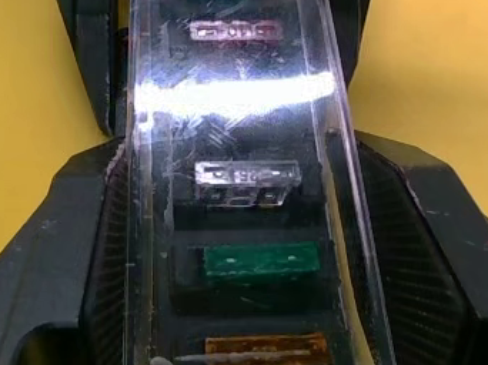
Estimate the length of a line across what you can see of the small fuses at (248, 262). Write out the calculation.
Physical size ≈ 1.7 cm
Endpoints: (204, 264), (319, 260)
Size in pixels = √((319 − 204)² + (264 − 260)²) = 115 px
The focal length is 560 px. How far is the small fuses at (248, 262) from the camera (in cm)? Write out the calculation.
Distance from the camera = focal length × physical size / size in pixels = 560 × 1.7 / 115 = 8.3 cm
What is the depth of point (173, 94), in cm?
10.0
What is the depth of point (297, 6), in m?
0.110
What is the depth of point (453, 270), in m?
0.062
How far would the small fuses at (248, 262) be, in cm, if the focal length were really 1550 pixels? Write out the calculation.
Distance from the camera = focal length × physical size / size in pixels = 1550 × 1.7 / 115 = 22.9 cm
